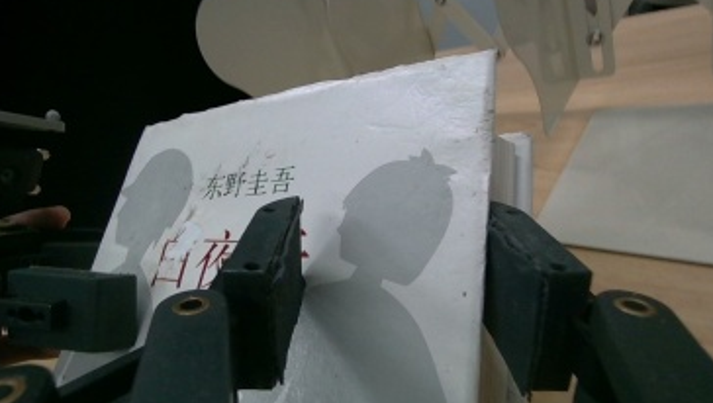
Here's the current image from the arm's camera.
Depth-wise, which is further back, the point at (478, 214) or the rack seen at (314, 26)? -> The rack seen at (314, 26).
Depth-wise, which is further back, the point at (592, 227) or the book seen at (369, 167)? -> The point at (592, 227).
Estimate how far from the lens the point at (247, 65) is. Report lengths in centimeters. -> 34.4cm.
